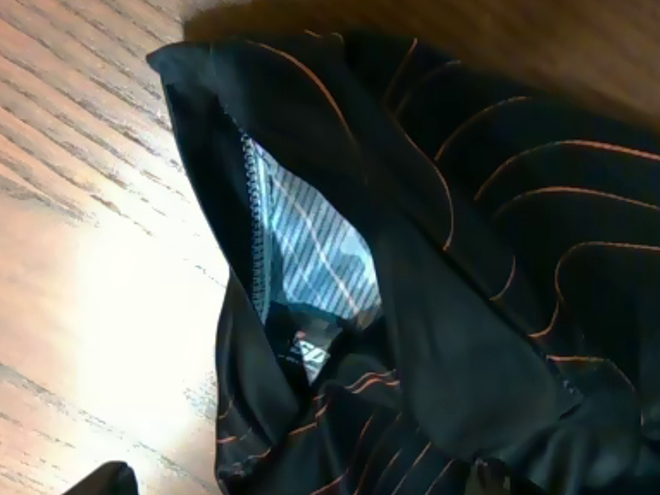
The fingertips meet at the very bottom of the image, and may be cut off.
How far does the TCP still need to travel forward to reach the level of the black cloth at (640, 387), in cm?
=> Roughly 6.1 centimeters
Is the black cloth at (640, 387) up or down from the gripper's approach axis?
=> Down
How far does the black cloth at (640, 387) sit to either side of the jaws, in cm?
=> 9.8 centimeters right
